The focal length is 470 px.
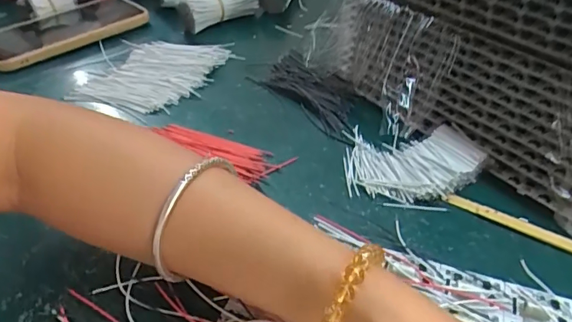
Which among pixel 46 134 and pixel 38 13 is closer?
pixel 46 134

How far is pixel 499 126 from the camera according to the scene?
335 millimetres

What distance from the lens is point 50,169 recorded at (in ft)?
0.732

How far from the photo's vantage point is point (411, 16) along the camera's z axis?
350 millimetres

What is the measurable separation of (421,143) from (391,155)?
27 mm

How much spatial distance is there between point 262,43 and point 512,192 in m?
0.283

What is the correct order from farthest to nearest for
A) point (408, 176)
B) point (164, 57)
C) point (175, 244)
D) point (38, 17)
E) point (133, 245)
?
point (38, 17) → point (164, 57) → point (408, 176) → point (133, 245) → point (175, 244)

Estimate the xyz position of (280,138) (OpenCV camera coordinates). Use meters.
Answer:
(-0.004, -0.017, 0.369)

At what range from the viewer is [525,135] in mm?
322

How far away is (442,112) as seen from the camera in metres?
0.367

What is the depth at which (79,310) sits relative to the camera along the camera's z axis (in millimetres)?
248

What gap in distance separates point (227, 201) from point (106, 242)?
0.249 feet

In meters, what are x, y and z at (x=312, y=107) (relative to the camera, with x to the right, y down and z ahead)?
(0.022, -0.044, 0.390)

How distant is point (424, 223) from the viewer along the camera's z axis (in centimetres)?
30.0

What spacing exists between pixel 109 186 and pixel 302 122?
19.5 centimetres

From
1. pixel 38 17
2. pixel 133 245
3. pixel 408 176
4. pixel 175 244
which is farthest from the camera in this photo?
pixel 38 17

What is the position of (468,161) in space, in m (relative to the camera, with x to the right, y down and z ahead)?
(0.126, 0.001, 0.327)

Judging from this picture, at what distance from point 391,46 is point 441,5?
4.8cm

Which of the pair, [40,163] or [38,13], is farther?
[38,13]

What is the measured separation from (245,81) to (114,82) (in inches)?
4.69

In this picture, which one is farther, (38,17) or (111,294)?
(38,17)

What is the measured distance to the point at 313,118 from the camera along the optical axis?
15.26 inches

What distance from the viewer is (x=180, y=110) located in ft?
1.327
